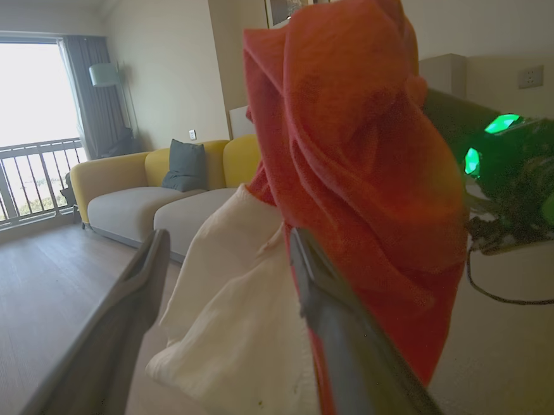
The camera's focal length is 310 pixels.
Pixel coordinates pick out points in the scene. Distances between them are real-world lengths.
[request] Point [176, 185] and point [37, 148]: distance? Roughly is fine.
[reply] 1.9m
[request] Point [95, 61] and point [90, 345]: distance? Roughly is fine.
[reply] 3.7m
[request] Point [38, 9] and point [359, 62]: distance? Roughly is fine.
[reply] 3.7m
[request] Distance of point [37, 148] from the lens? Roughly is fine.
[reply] 2.8m
